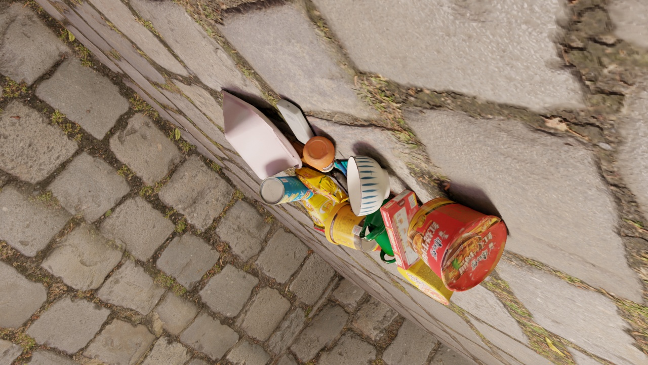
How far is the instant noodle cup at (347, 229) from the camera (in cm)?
122.9
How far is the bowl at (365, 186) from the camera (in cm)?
89.5
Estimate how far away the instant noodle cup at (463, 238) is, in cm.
77.2
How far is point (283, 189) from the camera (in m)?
1.182
